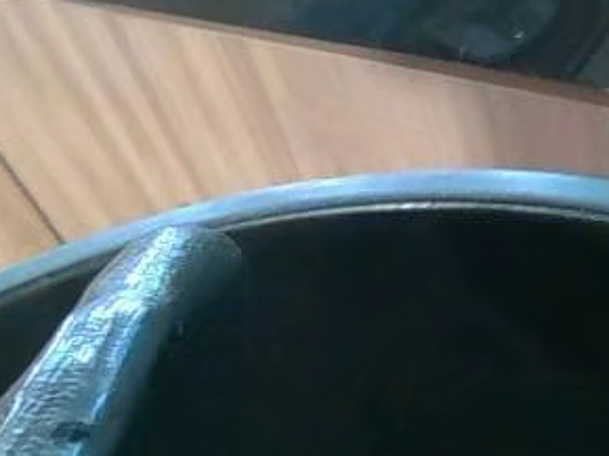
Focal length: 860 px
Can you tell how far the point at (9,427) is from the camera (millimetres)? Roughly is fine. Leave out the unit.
67
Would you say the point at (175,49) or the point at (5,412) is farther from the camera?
point at (175,49)
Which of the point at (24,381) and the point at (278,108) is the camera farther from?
point at (278,108)
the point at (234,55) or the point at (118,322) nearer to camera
point at (118,322)
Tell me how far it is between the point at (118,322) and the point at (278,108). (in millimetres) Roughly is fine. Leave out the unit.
594
